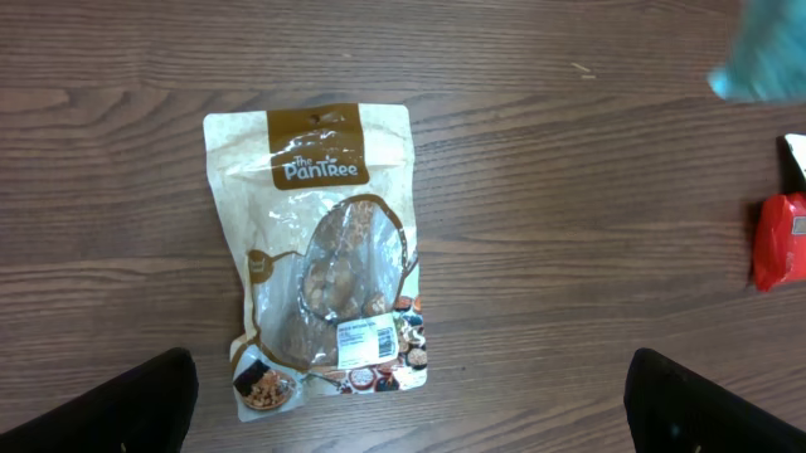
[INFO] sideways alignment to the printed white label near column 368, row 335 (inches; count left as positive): 1
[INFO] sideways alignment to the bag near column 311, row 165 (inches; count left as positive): 3
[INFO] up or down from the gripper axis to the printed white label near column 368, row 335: down
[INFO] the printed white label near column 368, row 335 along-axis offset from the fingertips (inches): 7
